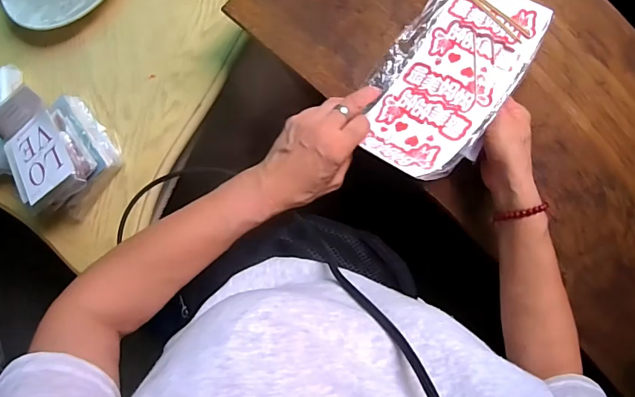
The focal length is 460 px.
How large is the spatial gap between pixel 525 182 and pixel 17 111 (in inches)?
25.21

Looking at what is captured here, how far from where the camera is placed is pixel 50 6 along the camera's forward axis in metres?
0.619

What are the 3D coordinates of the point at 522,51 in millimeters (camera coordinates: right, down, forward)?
(213, -148, 421)

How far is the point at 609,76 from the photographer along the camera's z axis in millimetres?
457

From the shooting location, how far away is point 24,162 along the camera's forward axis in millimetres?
544

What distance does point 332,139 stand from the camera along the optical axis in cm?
39.7

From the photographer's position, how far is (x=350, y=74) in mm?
489

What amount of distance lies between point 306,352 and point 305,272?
0.138m

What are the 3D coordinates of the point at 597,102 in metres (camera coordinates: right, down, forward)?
(0.334, -0.108, 0.461)

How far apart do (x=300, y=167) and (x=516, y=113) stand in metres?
0.220

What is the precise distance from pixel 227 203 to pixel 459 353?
0.239 metres

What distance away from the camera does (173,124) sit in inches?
24.36

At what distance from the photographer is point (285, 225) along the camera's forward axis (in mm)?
430

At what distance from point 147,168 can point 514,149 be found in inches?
19.20

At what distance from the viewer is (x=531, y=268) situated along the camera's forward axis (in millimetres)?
389

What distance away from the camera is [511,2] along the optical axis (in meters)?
0.437

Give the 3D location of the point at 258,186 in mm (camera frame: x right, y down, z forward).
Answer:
(-53, -10, 406)
